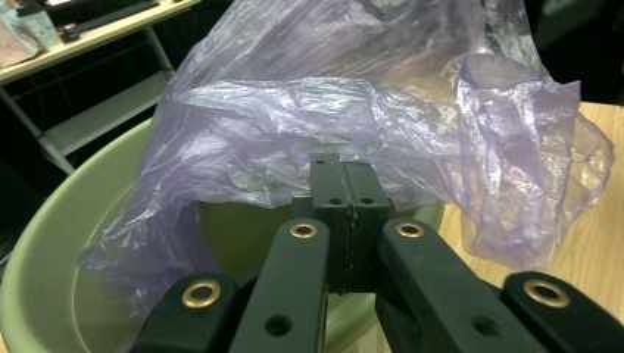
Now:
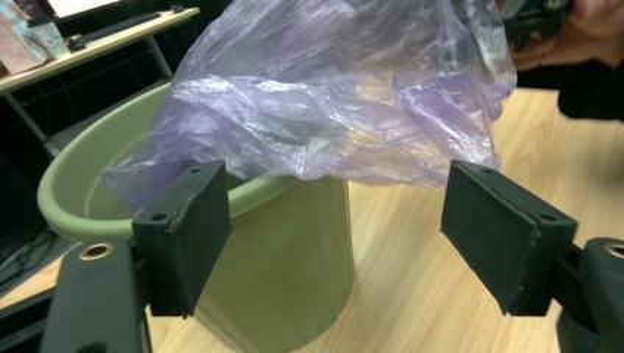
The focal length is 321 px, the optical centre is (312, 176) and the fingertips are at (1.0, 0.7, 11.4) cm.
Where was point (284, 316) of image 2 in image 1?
out of view
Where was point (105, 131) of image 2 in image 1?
[97, 176]
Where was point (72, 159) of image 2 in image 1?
[54, 223]
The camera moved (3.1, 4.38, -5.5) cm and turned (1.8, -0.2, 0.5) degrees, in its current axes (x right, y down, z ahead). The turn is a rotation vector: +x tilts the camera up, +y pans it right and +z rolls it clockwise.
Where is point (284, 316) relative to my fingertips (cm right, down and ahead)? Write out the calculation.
Match in image 1: out of view, so can't triangulate
Depth by eye ≈ 24.1 cm
Right of the camera = (x - centre x) × depth / focal length = (284 - 312) × 24.1 / 321 = -2.1 cm
Down from the camera = (y - centre y) × depth / focal length = (316 - 176) × 24.1 / 321 = 10.5 cm
Offset = (right, down, depth) - fingertips = (-2.1, 10.5, 24.1) - (1.0, 0.7, 11.4) = (-3.1, 9.8, 12.7) cm
Would the fingertips close on that exact spot? no
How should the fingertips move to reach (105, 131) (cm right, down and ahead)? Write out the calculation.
Match in image 1: (97, 176)
Lens distortion: small
Corrected for the turn = (97, 176) rotated by (-1.8, 0.2, -0.5) degrees = (99, 188)
Shift in y = 188 - 131 = 57 px
Pixels from centre = 188 - 176 = 12 px
Depth = (focal length × move down - pixels from centre × move ahead) / shift = (321 × 4.38 - 12 × (-5.5)) / 57 = (1405.98 - (-66)) / 57 = 1471.98 / 57 = 25.8 cm
Right of the camera ≈ -16.9 cm
Down from the camera ≈ -3.7 cm
Offset = (right, down, depth) - fingertips = (-16.9, -3.7, 25.8) - (1.0, 0.7, 11.4) = (-17.9, -4.4, 14.4) cm
Would the fingertips close on that exact spot? no
